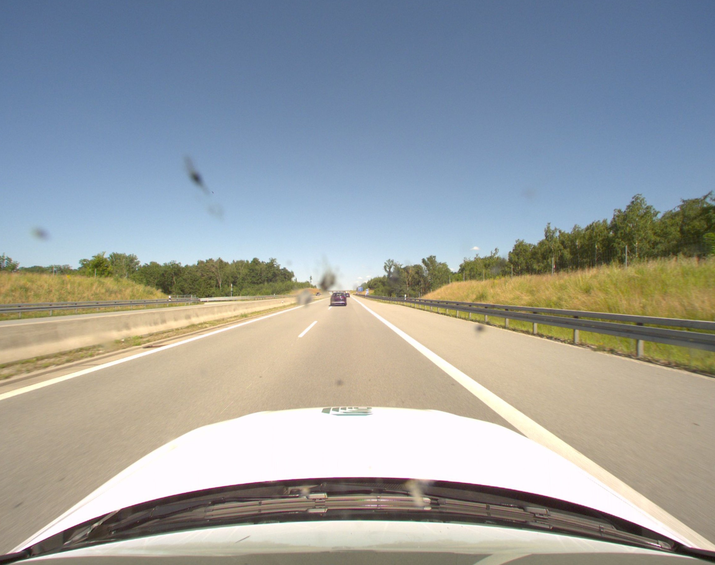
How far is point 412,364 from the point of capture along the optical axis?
650cm

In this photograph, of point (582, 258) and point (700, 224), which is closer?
point (700, 224)

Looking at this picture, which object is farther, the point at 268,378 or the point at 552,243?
the point at 552,243

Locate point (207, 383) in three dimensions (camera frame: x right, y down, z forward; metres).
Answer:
(-2.55, 1.69, 5.06)

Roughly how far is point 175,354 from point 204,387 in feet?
11.4

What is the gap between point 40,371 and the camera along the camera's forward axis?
5712 millimetres

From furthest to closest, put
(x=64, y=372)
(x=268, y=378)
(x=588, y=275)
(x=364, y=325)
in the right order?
(x=588, y=275) > (x=364, y=325) > (x=64, y=372) > (x=268, y=378)

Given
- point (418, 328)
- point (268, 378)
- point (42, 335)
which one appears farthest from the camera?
point (418, 328)

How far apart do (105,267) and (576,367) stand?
48149 millimetres

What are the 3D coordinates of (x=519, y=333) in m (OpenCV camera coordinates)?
(5.67, 1.80, 11.09)

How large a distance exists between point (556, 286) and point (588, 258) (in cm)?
6491

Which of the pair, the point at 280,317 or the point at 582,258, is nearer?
the point at 280,317

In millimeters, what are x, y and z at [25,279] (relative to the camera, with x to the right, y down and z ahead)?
(-28151, -251, 24598)

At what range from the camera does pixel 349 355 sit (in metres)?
7.52

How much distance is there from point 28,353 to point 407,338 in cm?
970

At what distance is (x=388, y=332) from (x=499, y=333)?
3.95 meters

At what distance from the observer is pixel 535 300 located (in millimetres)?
16916

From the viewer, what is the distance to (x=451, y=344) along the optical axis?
892 centimetres

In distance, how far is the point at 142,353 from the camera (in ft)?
25.2

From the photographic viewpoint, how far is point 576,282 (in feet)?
54.1

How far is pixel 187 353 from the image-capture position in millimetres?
7694

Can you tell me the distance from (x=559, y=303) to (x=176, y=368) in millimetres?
16186

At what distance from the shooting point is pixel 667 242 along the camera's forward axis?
5505 cm
